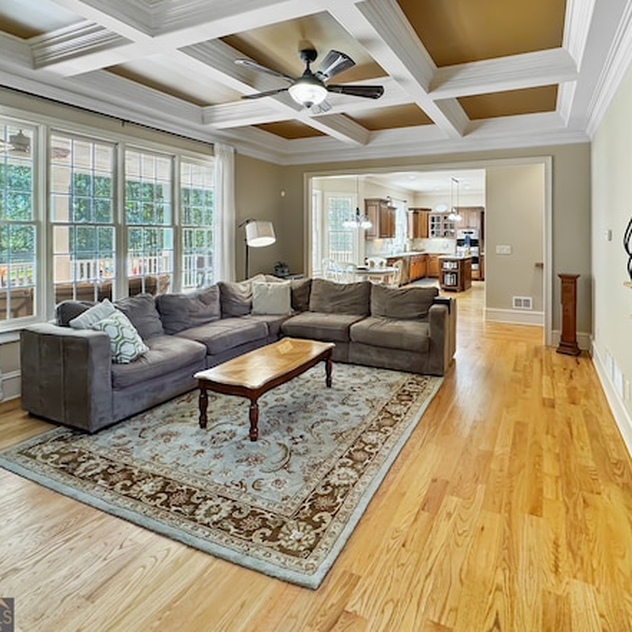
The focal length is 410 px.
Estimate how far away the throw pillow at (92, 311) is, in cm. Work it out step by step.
Endpoints: (73, 328), (112, 303)
Real size ~ 38.5 cm
Size in pixels = sqrt((112 - 73)**2 + (328 - 303)**2) = 46 px
Depth = focal length * real size / size in pixels = 410 * 38.5 / 46 = 343.2 cm
